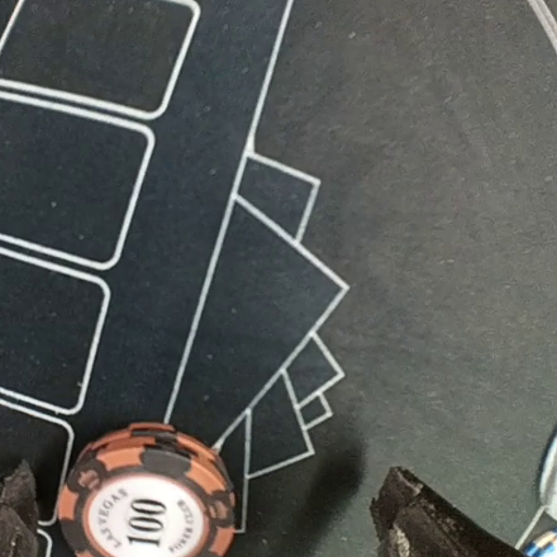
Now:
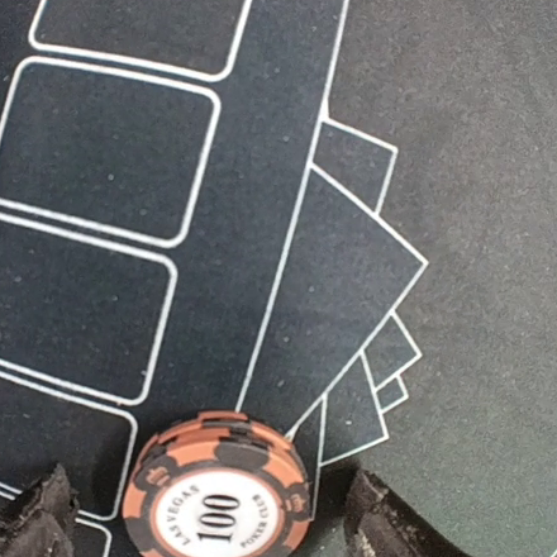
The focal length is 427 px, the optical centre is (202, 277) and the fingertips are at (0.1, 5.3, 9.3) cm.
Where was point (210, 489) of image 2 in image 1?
[137, 493]
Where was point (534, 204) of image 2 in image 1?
[458, 232]
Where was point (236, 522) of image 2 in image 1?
[163, 526]
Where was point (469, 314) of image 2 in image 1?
[391, 336]
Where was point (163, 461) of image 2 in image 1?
[93, 465]
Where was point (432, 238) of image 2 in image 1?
[352, 265]
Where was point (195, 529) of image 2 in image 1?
[125, 532]
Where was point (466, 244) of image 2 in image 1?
[387, 270]
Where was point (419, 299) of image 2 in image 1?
[340, 321]
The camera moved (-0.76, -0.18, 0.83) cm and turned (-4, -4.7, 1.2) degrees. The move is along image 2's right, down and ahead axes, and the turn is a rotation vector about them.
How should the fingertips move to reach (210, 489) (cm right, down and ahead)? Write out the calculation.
Match in image 1: (137, 493)
Lens distortion: too large to triangulate
Depth by eye ≈ 7.9 cm
Right of the camera ≈ 0.2 cm
Down from the camera ≈ 4.2 cm
Offset = (right, down, depth) - fingertips = (0.2, 4.2, 7.9) - (0.1, 5.3, 9.3) = (0.1, -1.1, -1.4) cm
Would the fingertips close on that exact spot? maybe
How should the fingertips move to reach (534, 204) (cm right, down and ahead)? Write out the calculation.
Match in image 1: (458, 232)
Lens distortion: too large to triangulate
Depth by eye ≈ 8.3 cm
Right of the camera ≈ 8.3 cm
Down from the camera ≈ -1.8 cm
Offset = (right, down, depth) - fingertips = (8.3, -1.8, 8.3) - (0.1, 5.3, 9.3) = (8.2, -7.1, -1.0) cm
Would the fingertips close on that exact spot? no
